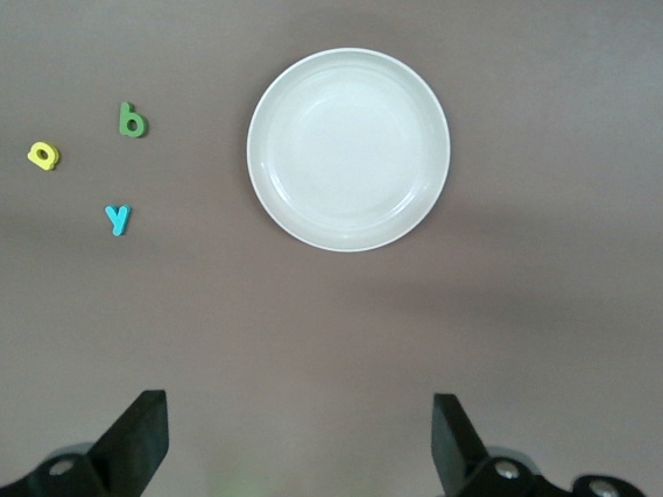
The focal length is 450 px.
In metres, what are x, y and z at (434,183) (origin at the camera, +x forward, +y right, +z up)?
(0.452, 0.103, 0.066)

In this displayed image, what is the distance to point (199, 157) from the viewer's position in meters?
0.465

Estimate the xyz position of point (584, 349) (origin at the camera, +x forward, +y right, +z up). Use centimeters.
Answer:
(53.4, 30.1, -12.1)

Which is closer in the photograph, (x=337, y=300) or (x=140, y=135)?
(x=140, y=135)

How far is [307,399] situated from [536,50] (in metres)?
0.462

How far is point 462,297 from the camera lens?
51.3 cm

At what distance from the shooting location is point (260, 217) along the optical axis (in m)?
0.485

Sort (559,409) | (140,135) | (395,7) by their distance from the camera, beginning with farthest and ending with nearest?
(559,409), (140,135), (395,7)

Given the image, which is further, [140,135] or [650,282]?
[650,282]

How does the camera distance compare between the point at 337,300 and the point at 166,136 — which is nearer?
the point at 166,136

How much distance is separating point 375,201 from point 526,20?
0.225 meters

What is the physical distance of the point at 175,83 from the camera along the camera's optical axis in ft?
1.446

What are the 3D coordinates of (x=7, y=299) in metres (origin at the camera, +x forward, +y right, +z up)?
(0.520, -0.375, -0.059)

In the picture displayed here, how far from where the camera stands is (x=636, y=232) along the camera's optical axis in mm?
486

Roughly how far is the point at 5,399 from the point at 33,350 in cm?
8.6

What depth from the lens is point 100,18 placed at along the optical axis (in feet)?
1.384

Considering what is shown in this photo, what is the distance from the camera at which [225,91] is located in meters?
0.443

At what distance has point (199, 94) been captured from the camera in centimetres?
44.4

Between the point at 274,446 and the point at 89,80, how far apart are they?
47.5cm

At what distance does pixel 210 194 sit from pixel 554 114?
36.3 cm

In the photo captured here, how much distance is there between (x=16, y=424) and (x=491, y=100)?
0.686m

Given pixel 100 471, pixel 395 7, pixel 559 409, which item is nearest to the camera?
pixel 100 471

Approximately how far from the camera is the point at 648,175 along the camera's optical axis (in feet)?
1.531
